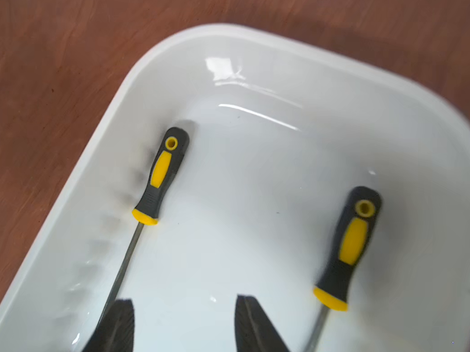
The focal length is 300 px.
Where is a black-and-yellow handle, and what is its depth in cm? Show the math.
Position in the image: (356, 224)
Opposite edges: (328, 306), (368, 187)
Apparent size = sqrt((368 - 328)^2 + (306 - 187)^2) = 126 px
Physical size: about 6.0 cm
Depth = focal length * physical size / apparent size = 300 * 6.0 / 126 = 14.3 cm
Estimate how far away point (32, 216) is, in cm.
23.0
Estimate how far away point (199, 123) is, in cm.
20.5
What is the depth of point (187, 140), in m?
0.198
